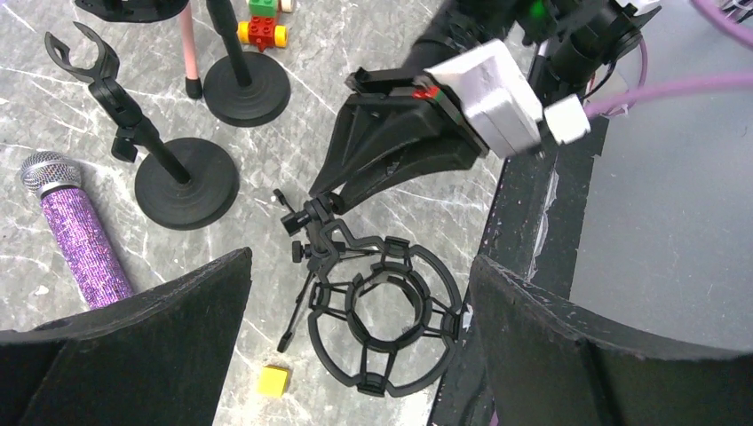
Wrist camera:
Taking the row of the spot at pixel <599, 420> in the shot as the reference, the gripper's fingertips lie above it.
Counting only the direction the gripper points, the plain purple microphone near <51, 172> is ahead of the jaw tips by 20.4 cm.
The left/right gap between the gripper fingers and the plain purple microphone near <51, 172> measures 34.0 cm to the left.
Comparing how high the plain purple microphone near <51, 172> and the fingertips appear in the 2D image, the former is higher.
